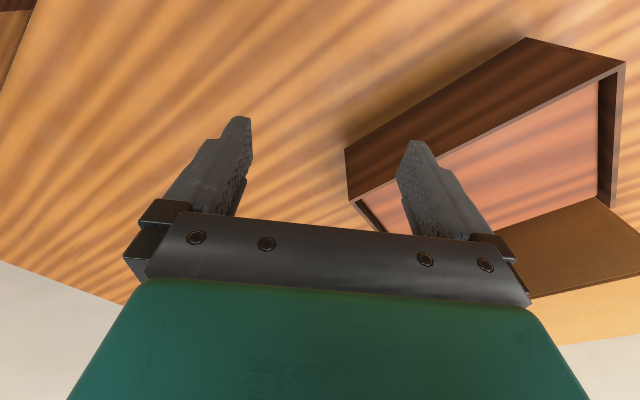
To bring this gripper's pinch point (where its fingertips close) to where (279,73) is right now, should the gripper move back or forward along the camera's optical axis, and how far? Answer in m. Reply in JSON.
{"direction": "forward", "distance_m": 0.048}

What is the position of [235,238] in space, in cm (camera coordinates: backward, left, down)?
(-6.2, 2.2, 1.0)

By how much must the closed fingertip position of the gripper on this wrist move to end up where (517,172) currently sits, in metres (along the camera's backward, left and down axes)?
(-0.017, -0.133, 0.013)

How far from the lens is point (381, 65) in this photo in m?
0.19

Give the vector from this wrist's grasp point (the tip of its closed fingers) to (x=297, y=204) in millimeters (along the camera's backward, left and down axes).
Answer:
(-146, 34, 38)

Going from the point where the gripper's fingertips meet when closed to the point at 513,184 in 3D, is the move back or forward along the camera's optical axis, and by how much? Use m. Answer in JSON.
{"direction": "forward", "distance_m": 0.024}

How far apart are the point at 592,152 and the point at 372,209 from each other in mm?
146

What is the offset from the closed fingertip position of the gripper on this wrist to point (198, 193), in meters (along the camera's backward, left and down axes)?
(0.064, 0.050, 0.030)

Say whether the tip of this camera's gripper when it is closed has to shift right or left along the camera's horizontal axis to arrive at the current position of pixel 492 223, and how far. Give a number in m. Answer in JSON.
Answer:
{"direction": "right", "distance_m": 0.140}

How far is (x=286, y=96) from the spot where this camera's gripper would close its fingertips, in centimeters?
9.2

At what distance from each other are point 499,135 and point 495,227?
93mm

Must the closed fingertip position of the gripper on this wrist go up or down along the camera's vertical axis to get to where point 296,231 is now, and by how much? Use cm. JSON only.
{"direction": "down", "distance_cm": 4.1}

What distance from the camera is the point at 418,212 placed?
125 mm

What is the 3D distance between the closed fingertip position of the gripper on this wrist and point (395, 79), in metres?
0.10

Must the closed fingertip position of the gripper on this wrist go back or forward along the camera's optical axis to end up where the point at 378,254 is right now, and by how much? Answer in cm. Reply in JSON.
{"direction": "back", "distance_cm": 8.5}

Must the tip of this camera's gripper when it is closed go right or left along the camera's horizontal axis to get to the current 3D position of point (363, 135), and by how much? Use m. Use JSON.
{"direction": "right", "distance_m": 0.037}

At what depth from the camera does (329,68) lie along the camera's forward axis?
195mm

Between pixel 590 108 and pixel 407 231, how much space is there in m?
0.13

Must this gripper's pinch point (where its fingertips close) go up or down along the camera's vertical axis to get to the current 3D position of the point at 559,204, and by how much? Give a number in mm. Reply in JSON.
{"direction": "down", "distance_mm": 35}

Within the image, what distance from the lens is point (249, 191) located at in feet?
0.93
